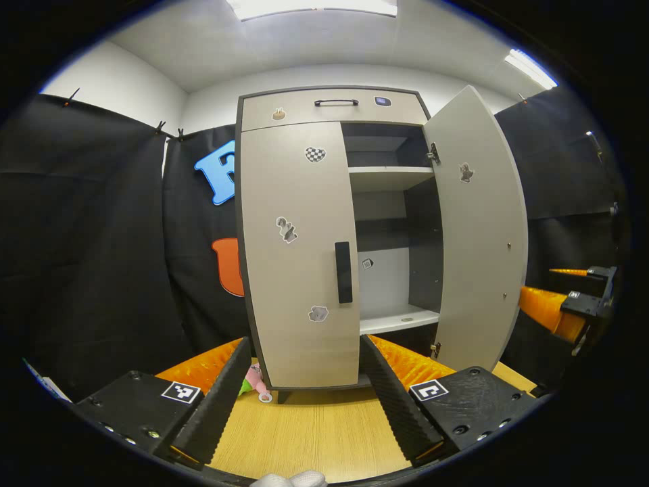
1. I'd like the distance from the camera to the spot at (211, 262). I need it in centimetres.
I'd say 107.3 cm.
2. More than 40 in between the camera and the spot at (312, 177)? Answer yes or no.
no
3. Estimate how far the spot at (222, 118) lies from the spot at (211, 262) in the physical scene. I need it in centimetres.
They're about 120.6 cm apart.
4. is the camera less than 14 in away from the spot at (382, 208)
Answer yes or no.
no
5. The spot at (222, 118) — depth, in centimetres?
It's roughly 122.2 cm from the lens.
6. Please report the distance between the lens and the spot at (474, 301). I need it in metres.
Approximately 0.386 m.
